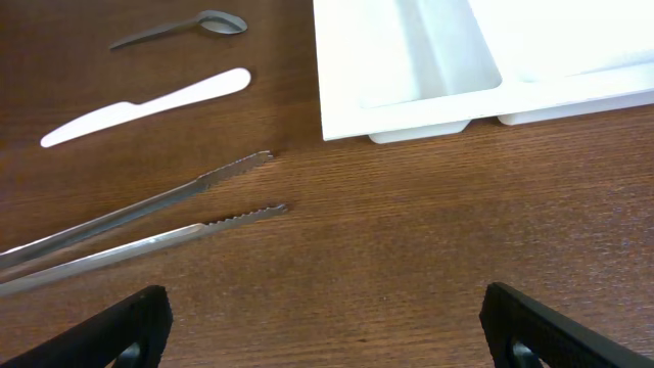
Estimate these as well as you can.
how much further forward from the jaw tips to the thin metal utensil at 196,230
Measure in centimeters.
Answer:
In the pointing direction, the distance still to close between the jaws and the thin metal utensil at 196,230 is 10 centimeters.
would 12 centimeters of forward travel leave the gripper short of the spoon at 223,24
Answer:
Yes.
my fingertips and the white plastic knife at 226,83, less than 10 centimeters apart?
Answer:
No.
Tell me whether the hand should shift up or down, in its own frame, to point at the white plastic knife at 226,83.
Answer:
In gripper coordinates, pointing straight at the white plastic knife at 226,83 requires the gripper to move up.
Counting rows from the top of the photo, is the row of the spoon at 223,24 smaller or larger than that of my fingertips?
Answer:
The row number is smaller for the spoon at 223,24.
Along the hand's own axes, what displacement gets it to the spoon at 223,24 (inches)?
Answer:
The TCP reaches the spoon at 223,24 after a tool-frame translation of 4 inches to the left, 3 inches up and 10 inches forward.
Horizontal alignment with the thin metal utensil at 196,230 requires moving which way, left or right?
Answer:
In this image, the thin metal utensil at 196,230 sits on the gripper's left.
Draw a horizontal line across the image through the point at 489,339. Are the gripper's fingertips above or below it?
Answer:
In the image, the gripper's fingertips are above the point at 489,339.
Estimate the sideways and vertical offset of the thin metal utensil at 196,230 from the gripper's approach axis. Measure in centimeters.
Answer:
In the gripper frame, pointing the fingers straight at the thin metal utensil at 196,230 calls for a shift of 8 centimeters to the left and 4 centimeters down.
